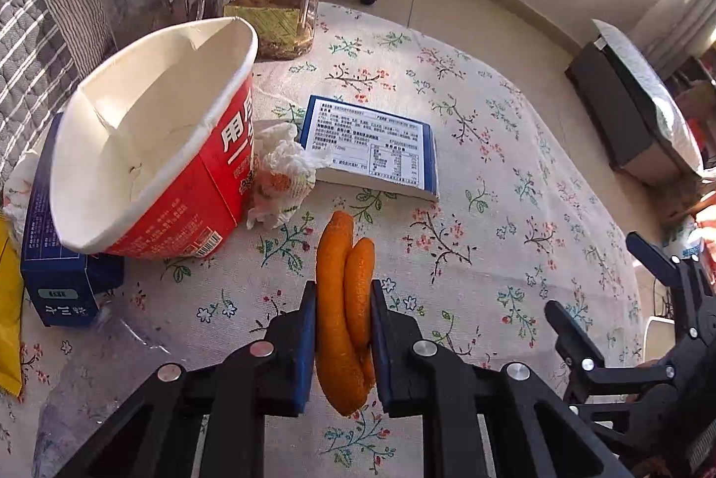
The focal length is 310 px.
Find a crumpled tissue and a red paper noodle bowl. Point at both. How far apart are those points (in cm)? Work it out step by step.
Crumpled tissue: pixel (280, 171), depth ≈ 15.6 cm
Red paper noodle bowl: pixel (162, 147), depth ≈ 17.8 cm
Difference in the image plane ≈ 9.4 cm
Depth difference = 17.8 − 15.6 = 2.2 cm
Straight-line distance = √(difference in the image plane² + depth difference²) = √(9.4² + 2.2²) = 9.7 cm
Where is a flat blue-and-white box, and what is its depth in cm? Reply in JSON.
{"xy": [373, 144], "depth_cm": 19.4}
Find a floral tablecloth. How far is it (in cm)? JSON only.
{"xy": [497, 196], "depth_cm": 22.8}
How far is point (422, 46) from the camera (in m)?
0.288
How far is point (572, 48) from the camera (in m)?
1.161
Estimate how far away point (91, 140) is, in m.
0.107
